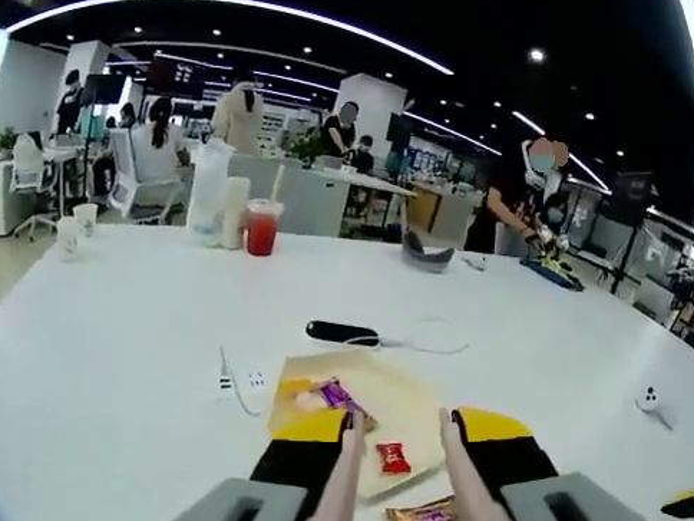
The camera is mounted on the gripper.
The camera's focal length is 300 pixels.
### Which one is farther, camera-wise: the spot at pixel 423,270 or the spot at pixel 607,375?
spot at pixel 423,270

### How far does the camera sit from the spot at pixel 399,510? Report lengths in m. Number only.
0.21

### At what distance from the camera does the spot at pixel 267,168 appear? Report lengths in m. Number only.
1.41

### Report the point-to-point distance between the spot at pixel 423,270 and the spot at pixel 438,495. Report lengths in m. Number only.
0.70

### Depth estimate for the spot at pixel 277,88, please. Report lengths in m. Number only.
5.34

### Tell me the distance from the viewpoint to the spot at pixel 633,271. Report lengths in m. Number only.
3.76

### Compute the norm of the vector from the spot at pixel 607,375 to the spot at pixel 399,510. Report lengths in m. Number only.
0.62

